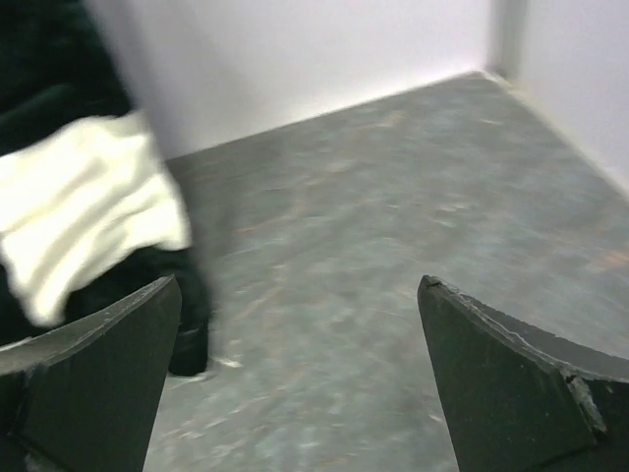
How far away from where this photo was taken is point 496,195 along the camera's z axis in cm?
39.2

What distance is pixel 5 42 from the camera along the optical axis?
28.1cm

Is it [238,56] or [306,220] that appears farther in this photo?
[238,56]

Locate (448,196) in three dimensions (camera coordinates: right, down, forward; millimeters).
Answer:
(126, -37, 403)

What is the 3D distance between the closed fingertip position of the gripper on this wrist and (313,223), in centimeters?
27.0

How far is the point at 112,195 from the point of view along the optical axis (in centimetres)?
33.3

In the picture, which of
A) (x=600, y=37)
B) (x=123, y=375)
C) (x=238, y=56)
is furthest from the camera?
(x=238, y=56)

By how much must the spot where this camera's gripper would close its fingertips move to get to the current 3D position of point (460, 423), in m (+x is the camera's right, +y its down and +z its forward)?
(0.044, 0.032, -0.036)

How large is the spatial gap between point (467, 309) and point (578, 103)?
446 mm

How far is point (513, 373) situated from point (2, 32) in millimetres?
358

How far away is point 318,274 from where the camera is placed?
14.64 inches

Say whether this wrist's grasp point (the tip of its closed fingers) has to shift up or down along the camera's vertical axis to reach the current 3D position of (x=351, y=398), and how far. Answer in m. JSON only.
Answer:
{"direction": "down", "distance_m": 0.094}

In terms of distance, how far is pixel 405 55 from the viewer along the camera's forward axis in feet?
1.813

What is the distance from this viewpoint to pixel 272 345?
33.3cm

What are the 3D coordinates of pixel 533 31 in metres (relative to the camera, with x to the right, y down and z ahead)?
(0.258, -0.241, 0.506)

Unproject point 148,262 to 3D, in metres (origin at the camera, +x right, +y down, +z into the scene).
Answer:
(-0.138, 0.022, 0.350)

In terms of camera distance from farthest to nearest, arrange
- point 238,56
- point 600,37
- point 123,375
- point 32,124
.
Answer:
1. point 238,56
2. point 600,37
3. point 32,124
4. point 123,375

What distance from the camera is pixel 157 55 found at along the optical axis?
0.502 m

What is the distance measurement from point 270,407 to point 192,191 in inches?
11.34

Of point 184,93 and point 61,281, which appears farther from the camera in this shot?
point 184,93

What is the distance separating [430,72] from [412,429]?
459mm

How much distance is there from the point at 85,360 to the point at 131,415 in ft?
0.099

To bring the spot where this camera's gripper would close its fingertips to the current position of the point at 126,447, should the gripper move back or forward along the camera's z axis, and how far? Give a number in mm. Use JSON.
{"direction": "back", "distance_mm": 46}

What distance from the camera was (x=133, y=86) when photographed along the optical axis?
1.689 feet

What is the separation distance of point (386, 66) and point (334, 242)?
29.1cm

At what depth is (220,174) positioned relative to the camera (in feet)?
1.669
